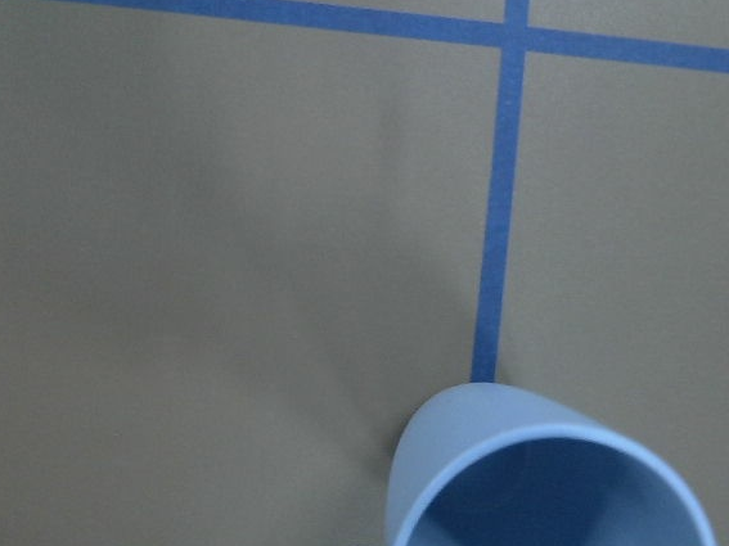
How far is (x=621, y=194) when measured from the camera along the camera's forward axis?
0.803ft

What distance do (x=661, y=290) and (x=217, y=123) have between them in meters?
0.19

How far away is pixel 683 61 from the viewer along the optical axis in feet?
0.80

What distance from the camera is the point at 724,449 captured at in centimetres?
24.9

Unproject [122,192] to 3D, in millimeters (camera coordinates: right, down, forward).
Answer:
(-95, -32, 236)

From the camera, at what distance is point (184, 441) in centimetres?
23.9

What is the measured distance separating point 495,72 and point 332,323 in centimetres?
12.2

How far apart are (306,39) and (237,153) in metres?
0.05

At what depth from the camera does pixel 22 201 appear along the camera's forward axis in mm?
235

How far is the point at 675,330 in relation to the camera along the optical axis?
247 mm

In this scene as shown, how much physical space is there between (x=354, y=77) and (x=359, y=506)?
0.567 feet

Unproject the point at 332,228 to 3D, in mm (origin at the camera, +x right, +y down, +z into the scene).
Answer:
(-13, -18, 240)

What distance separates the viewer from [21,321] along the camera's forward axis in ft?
0.77

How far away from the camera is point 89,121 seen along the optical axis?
235 millimetres

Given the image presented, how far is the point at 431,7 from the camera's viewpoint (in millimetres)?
240

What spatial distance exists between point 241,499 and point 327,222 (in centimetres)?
11.5

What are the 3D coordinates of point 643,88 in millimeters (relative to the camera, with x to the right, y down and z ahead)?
(116, -77, 244)

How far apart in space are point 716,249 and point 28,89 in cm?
28.5
